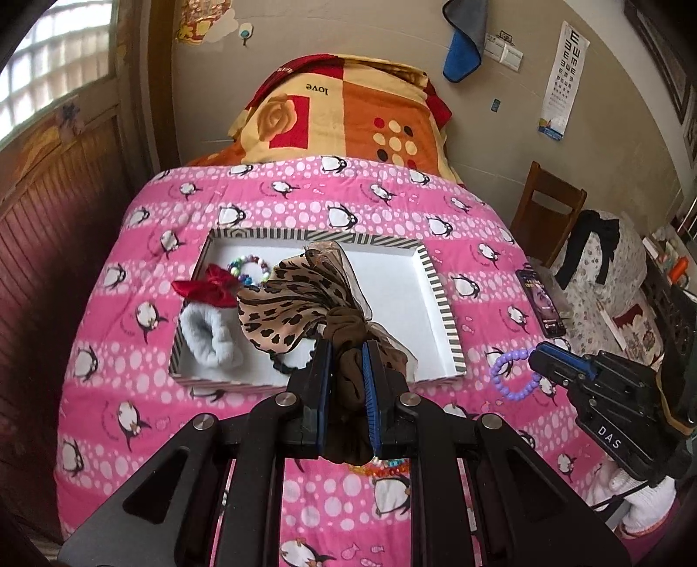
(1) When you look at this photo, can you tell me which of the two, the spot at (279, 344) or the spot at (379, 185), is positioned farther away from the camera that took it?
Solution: spot at (379, 185)
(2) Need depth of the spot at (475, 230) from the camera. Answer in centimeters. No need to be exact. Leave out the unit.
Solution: 51
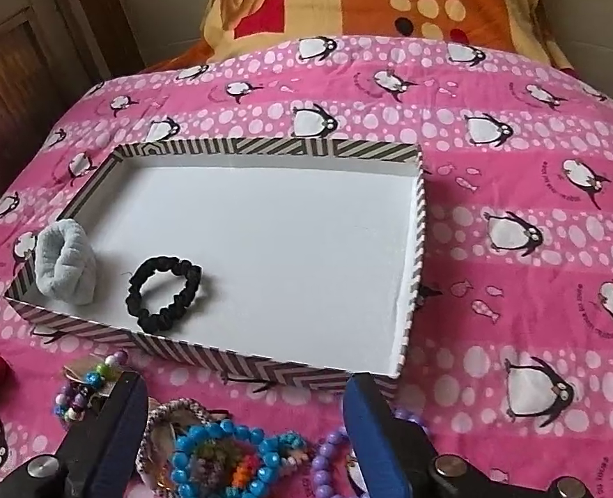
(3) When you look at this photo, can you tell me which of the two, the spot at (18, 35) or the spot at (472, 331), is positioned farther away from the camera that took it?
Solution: spot at (18, 35)
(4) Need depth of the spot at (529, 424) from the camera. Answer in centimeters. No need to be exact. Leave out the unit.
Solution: 23
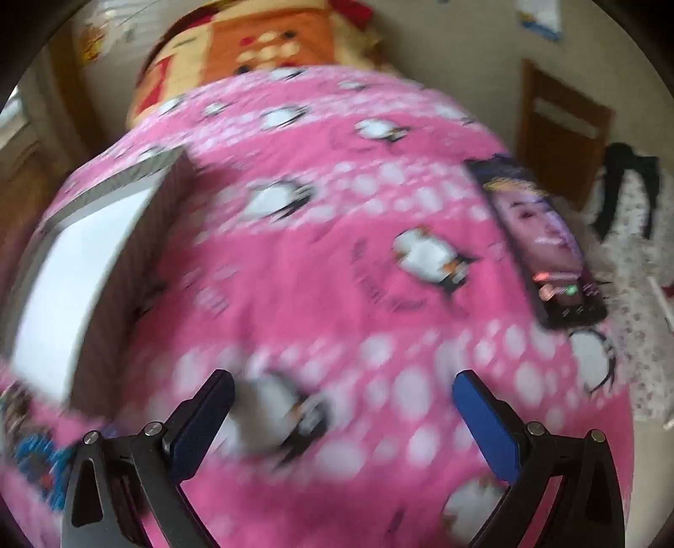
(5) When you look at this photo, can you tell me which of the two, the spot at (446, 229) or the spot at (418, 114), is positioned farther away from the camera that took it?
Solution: spot at (418, 114)
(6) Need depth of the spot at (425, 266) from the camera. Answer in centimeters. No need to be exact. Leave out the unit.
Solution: 14
